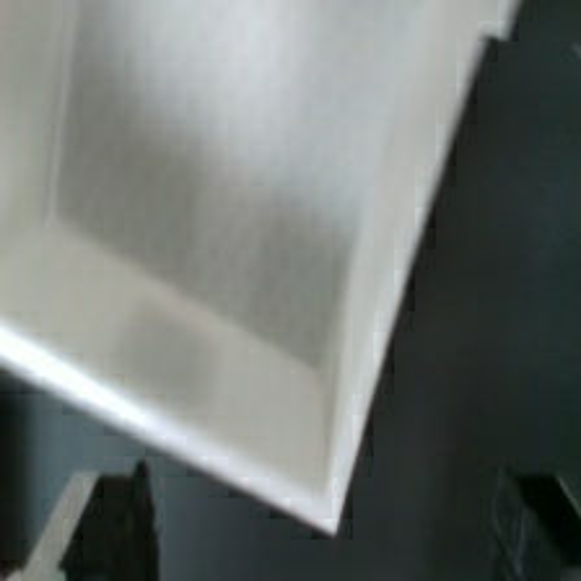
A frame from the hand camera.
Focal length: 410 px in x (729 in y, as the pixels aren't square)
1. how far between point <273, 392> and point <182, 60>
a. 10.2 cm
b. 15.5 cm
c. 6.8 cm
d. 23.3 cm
c.
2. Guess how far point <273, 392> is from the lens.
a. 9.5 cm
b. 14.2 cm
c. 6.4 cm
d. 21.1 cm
b.
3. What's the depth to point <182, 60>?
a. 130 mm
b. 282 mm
a.
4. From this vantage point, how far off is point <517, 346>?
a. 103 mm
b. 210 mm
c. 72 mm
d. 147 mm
d.
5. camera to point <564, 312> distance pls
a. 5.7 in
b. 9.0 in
a.
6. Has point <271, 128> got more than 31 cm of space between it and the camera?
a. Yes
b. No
b.
